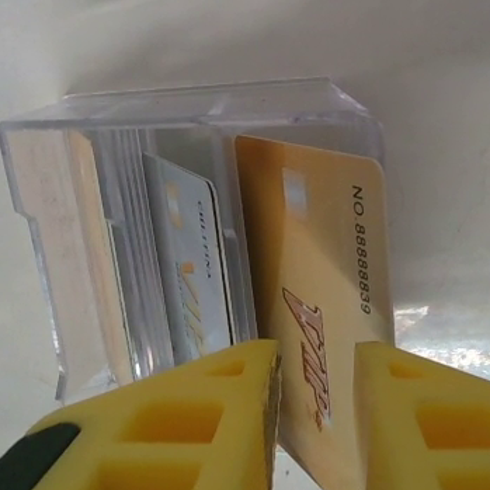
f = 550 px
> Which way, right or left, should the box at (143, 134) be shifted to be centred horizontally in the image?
Right.
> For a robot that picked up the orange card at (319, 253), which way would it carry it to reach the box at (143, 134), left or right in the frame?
Left.
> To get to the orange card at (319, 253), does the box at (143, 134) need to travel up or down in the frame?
Down.
